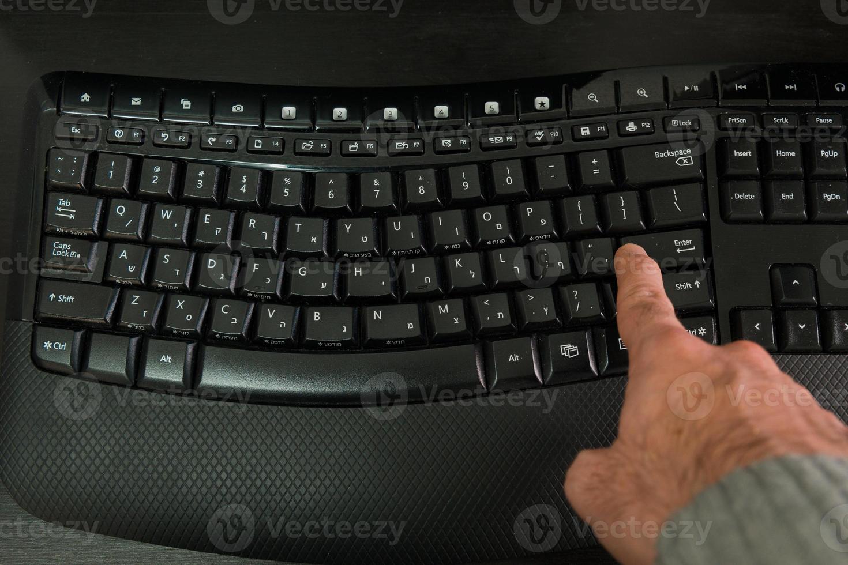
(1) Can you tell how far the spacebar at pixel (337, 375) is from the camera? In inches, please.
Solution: The depth is 14.6 in.
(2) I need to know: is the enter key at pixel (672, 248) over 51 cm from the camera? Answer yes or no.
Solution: no
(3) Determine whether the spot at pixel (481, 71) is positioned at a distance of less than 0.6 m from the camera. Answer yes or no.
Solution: yes
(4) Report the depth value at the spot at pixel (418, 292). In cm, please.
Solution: 37.3 cm, roughly.
